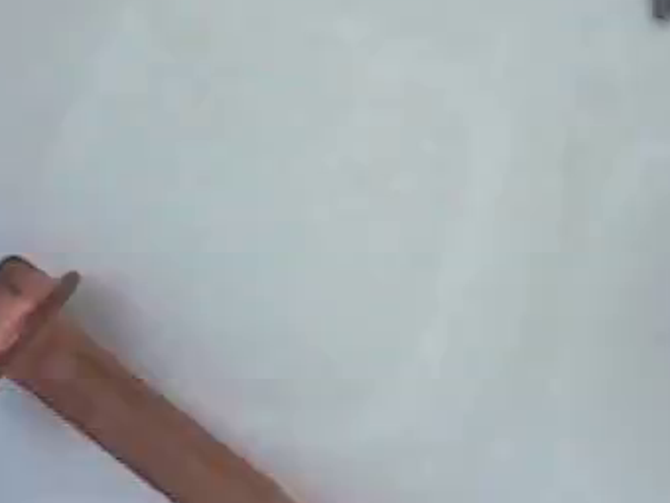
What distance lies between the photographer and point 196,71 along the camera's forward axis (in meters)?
0.241

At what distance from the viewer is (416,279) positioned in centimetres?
25.1

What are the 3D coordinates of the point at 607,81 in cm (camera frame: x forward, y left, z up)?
(25.1, -7.7, 4.8)

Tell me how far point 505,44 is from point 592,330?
0.083 m

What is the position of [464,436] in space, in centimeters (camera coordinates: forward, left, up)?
(25.3, -3.5, -5.1)

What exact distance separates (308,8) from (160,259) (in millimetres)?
80

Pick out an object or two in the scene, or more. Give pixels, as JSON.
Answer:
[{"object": "copper bolt", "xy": [182, 456]}]

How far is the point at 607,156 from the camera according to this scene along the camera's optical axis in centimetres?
25.2

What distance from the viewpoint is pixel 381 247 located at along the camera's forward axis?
25.0cm

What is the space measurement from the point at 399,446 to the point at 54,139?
0.127 metres

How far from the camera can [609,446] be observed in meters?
0.254

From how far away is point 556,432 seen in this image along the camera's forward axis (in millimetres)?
254

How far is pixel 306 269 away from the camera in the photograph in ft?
0.819

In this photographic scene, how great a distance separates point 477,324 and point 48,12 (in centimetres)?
14.6

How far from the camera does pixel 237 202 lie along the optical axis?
246mm
